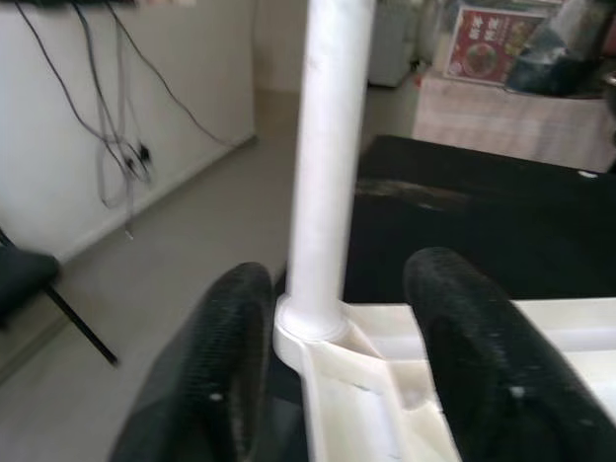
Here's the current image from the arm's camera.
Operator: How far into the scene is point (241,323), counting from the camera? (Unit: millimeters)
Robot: 72 mm.
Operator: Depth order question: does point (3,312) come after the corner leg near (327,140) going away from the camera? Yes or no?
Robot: Yes.
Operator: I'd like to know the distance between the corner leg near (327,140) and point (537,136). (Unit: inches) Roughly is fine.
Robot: 43 in.
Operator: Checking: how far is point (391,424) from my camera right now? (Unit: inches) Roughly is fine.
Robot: 8 in.
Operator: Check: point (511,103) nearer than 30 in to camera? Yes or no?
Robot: No.
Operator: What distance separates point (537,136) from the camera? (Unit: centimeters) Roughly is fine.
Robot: 109 cm.
